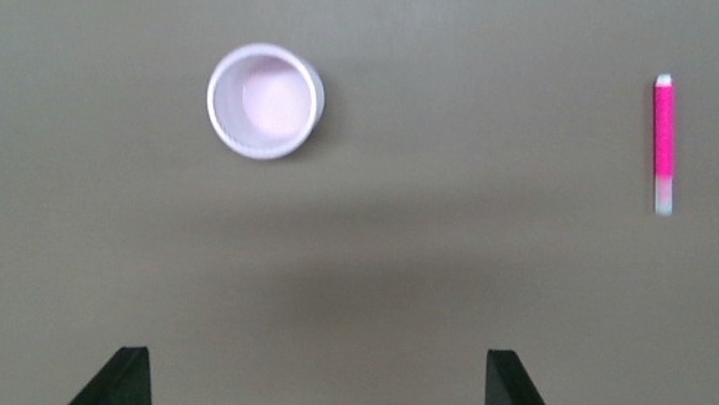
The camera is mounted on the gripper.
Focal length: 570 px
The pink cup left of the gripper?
Yes.
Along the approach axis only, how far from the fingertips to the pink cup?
15 in.
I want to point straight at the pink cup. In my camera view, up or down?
Up.
